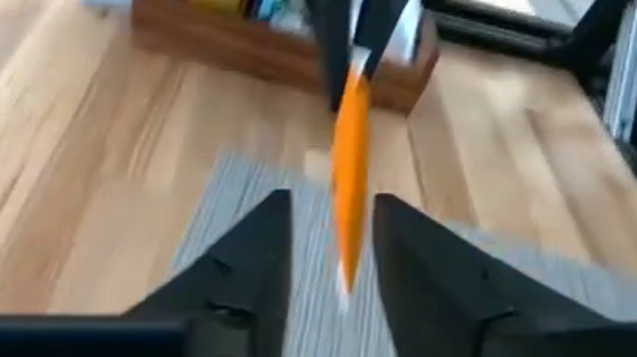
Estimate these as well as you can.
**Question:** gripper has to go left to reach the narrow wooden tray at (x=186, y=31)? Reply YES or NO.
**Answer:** YES.

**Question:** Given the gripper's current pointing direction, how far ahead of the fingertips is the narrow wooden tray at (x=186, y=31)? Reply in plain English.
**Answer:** For the fingertips to be even with the narrow wooden tray at (x=186, y=31), the arm must advance 0.302 m.

